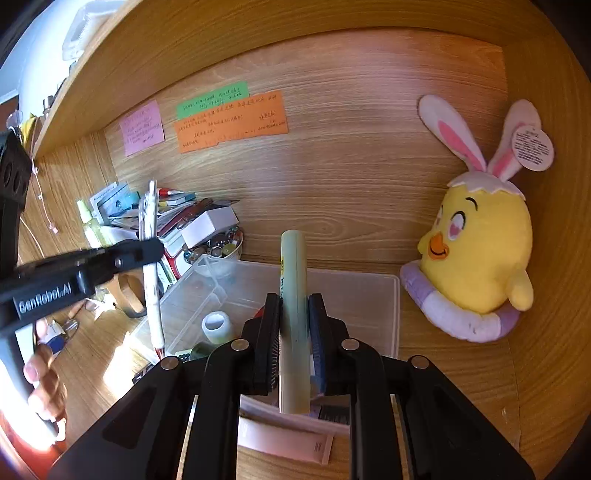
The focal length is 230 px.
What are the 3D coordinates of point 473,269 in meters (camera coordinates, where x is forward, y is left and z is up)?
(0.155, -0.163, -0.022)

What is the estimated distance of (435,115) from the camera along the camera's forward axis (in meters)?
0.19

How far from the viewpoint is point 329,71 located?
223mm

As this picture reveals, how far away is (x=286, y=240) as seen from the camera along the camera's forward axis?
5.59 inches

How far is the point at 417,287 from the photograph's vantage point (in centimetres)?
19.9

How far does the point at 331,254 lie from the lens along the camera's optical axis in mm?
376

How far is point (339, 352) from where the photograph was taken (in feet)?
0.25

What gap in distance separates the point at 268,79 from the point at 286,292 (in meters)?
0.28

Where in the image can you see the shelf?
(222, 48)

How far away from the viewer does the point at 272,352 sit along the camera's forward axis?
0.08m

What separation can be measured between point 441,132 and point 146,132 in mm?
494

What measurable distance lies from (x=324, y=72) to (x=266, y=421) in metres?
0.40

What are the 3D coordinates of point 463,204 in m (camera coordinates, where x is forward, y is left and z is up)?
(0.172, -0.166, 0.040)

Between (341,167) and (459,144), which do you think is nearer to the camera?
(459,144)

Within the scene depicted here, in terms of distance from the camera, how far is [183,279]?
269 mm

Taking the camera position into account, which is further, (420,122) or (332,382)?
(420,122)

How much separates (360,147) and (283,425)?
334 mm

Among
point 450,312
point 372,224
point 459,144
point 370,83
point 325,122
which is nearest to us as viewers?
point 450,312
